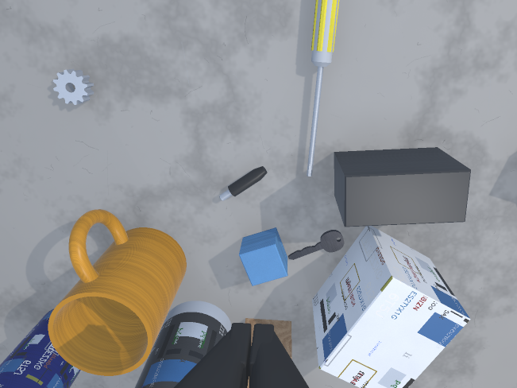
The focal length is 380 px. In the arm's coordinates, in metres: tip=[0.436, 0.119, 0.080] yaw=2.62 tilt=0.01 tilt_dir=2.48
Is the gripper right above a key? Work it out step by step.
Key: pixel (325, 244)
Going straight down, the gripper lands at: (269, 193)
Offset right in the picture ≈ 0.048 m
Offset up in the picture ≈ -0.043 m
Picture right, in the arm's axes = (cos(yaw), sin(yaw)) = (cos(2.62), sin(2.62)) = (-0.867, 0.498)
Picture up, in the arm's axes = (-sin(yaw), cos(yaw)) = (-0.498, -0.867)
Move = offset right * picture right + offset up * picture up = 0.048 * (-0.867, 0.498) + (-0.043) * (-0.498, -0.867) = (-0.020, 0.061) m
Goal = tip + move = (0.436, 0.119) + (-0.020, 0.061) = (0.416, 0.180) m
Length of the move = sqrt((-0.020)^2 + 0.061^2) = 0.064 m
Lined up (within 0.02 m)? 0.064 >= 0.02, so no
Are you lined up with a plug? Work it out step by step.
Plug: pixel (244, 183)
Going straight down, the gripper lands at: (269, 193)
Offset right in the picture ≈ -0.020 m
Offset up in the picture ≈ 0.012 m
Picture right, in the arm's axes = (cos(yaw), sin(yaw)) = (cos(2.62), sin(2.62)) = (-0.867, 0.498)
Picture up, in the arm's axes = (-sin(yaw), cos(yaw)) = (-0.498, -0.867)
Move = offset right * picture right + offset up * picture up = -0.020 * (-0.867, 0.498) + 0.012 * (-0.498, -0.867) = (0.011, -0.020) m
Goal = tip + move = (0.436, 0.119) + (0.011, -0.020) = (0.447, 0.099) m
Length of the move = sqrt(0.011^2 + (-0.020)^2) = 0.023 m
Lined up (within 0.02 m)? 0.023 >= 0.02, so no
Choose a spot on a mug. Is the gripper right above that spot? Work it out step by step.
Mug: pixel (122, 277)
Going straight down, the gripper lands at: (269, 193)
Offset right in the picture ≈ -0.092 m
Offset up in the picture ≈ -0.036 m
Picture right, in the arm's axes = (cos(yaw), sin(yaw)) = (cos(2.62), sin(2.62)) = (-0.867, 0.498)
Picture up, in the arm's axes = (-sin(yaw), cos(yaw)) = (-0.498, -0.867)
Move = offset right * picture right + offset up * picture up = -0.092 * (-0.867, 0.498) + (-0.036) * (-0.498, -0.867) = (0.098, -0.015) m
Goal = tip + move = (0.436, 0.119) + (0.098, -0.015) = (0.534, 0.104) m
Length of the move = sqrt(0.098^2 + (-0.015)^2) = 0.099 m
Lined up (within 0.02 m)? 0.099 >= 0.02, so no
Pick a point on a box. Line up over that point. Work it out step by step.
Box: pixel (383, 314)
Going straight down, the gripper lands at: (269, 193)
Offset right in the picture ≈ 0.081 m
Offset up in the picture ≈ -0.052 m
Picture right, in the arm's axes = (cos(yaw), sin(yaw)) = (cos(2.62), sin(2.62)) = (-0.867, 0.498)
Picture up, in the arm's axes = (-sin(yaw), cos(yaw)) = (-0.498, -0.867)
Move = offset right * picture right + offset up * picture up = 0.081 * (-0.867, 0.498) + (-0.052) * (-0.498, -0.867) = (-0.044, 0.085) m
Goal = tip + move = (0.436, 0.119) + (-0.044, 0.085) = (0.392, 0.204) m
Length of the move = sqrt((-0.044)^2 + 0.085^2) = 0.096 m
Lined up before moving (within 0.02 m)? 0.096 >= 0.02, so no
